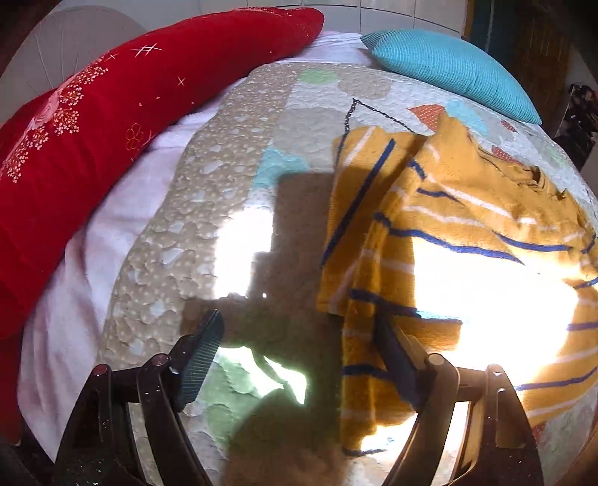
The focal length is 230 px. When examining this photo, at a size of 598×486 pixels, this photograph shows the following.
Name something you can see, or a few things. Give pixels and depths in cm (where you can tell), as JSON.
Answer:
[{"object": "quilted bedspread", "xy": [232, 157], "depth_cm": 19.9}, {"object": "small mustard-yellow sweater", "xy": [467, 232], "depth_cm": 10.7}, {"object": "teal cushion", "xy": [449, 67]}, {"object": "long red pillow", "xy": [93, 131]}]

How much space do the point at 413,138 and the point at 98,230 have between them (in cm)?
31.4

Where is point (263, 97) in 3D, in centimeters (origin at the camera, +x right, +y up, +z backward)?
(-4.6, 21.3, -26.9)

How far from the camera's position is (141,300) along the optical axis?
5.24 inches

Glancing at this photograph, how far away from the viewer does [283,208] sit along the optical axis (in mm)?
167

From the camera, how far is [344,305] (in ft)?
0.37

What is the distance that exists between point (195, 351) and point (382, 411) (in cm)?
8.4

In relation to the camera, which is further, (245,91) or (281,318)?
(245,91)

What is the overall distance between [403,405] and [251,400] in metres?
0.08

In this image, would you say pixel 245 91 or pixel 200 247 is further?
pixel 245 91

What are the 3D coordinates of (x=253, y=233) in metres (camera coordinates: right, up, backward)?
(-0.030, 0.012, -0.156)

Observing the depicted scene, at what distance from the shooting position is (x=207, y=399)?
103 mm

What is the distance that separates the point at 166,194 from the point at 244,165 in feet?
0.25

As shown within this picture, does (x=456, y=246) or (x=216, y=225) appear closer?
(x=456, y=246)

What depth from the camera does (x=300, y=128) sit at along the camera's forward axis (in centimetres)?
22.5

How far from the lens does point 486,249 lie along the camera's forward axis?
0.330 ft

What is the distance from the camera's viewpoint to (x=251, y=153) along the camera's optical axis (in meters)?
0.20

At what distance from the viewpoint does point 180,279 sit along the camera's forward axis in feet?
0.46
